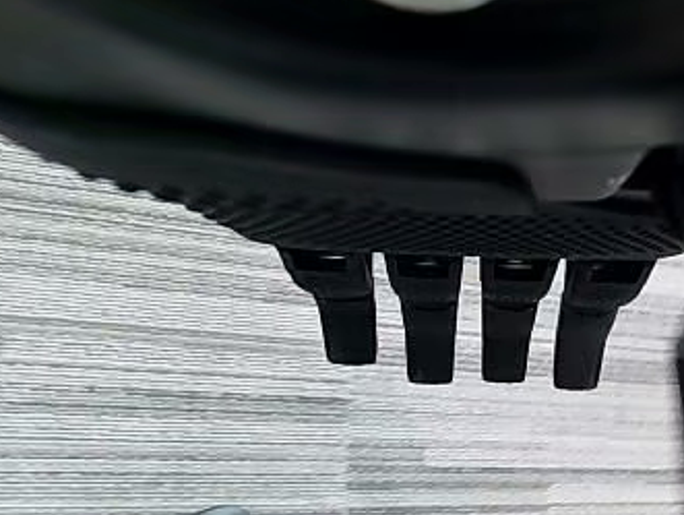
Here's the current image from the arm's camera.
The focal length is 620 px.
front-most of pixel (x=178, y=174), pixel (x=507, y=418) = pixel (x=178, y=174)
pixel (x=178, y=174) ↔ pixel (x=418, y=387) distance (mm) = 601
nearer of pixel (x=358, y=245) and pixel (x=583, y=336) = pixel (x=358, y=245)
depth at pixel (x=50, y=373) (mm) = 616
sensor-to-pixel (x=641, y=458) distance (mm) = 661
estimated depth of pixel (x=418, y=387) (mm) = 649
3D dist pixel (x=50, y=373) to pixel (x=507, y=418) (mm) = 432
